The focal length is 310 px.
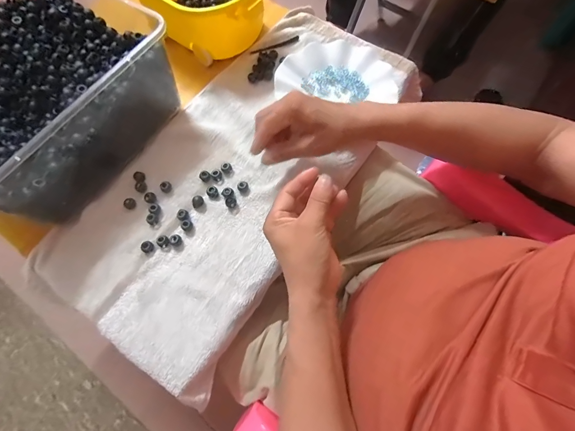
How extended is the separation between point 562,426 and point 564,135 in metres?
0.29

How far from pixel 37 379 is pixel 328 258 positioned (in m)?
0.96

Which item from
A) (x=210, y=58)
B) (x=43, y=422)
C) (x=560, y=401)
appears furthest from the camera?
(x=43, y=422)

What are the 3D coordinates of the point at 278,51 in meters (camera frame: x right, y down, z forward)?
(-0.015, -0.288, 0.535)

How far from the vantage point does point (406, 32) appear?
3.998 feet

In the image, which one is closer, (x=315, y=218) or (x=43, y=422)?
(x=315, y=218)

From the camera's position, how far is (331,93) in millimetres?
489

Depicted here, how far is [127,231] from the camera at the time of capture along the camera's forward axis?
420mm

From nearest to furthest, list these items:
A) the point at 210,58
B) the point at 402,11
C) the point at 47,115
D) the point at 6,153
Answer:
the point at 6,153, the point at 47,115, the point at 210,58, the point at 402,11

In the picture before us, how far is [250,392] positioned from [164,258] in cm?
20.9

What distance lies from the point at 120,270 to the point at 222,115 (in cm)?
27.0

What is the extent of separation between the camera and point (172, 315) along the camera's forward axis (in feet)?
1.23

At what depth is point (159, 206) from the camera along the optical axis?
0.43 meters

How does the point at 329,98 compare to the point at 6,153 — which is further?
the point at 329,98

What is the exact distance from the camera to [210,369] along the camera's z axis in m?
0.37

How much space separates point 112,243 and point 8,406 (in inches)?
30.55

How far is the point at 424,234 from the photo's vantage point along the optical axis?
1.476 ft

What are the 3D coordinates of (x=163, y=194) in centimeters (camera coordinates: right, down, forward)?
(-17.8, -3.1, 43.8)

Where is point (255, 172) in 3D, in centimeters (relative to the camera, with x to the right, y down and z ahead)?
(-4.8, -6.2, 44.7)

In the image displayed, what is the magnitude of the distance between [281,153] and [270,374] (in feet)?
0.90

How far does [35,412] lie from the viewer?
78.1 centimetres

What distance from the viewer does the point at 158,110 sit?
449 millimetres

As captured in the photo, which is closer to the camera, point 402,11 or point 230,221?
point 230,221
